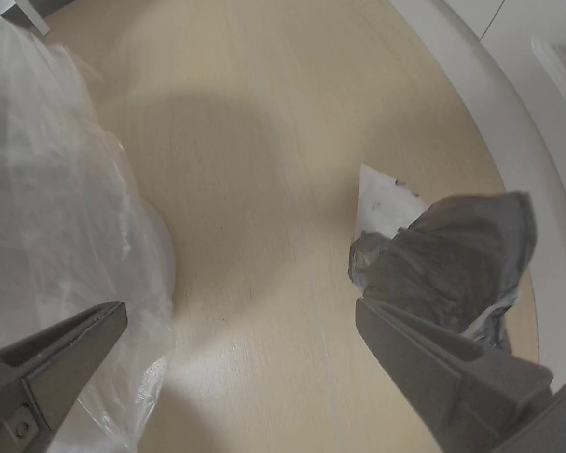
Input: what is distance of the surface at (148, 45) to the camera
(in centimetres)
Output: The depth is 30.5 cm.
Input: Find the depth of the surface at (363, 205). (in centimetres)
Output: The surface at (363, 205) sits about 22.0 cm away.
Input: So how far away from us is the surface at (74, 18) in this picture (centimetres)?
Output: Estimated at 33.7 cm.
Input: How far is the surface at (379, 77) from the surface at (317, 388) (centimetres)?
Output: Estimated: 36.4 cm.
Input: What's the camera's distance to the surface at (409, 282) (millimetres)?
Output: It's about 130 mm away.
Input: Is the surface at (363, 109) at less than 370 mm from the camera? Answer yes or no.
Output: yes
